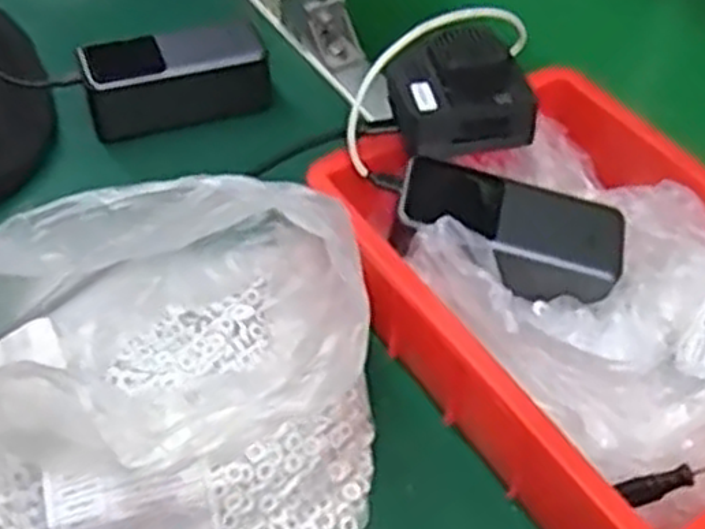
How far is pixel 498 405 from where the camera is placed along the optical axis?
462 mm

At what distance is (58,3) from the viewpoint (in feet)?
2.711

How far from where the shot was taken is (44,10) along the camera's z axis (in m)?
0.819

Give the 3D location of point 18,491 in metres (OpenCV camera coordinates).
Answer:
(-0.156, 0.106, 0.453)

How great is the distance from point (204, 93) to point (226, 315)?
0.676 feet

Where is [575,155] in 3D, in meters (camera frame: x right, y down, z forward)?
(0.144, -0.071, 0.599)

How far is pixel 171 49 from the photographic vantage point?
0.675 m

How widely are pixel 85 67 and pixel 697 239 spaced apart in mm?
416

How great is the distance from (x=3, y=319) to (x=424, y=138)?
244 millimetres

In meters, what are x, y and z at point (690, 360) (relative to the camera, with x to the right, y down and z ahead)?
(0.189, 0.053, 0.516)

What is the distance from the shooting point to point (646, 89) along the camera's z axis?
1.015 meters

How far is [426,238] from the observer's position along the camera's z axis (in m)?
0.499

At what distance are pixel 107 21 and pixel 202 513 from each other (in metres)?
0.515

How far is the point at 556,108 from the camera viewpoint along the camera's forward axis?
621 millimetres

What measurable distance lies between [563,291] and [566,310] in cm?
1.3

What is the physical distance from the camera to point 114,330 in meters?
0.494

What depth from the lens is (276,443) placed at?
1.527ft

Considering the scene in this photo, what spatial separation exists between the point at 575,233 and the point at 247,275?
0.188 metres
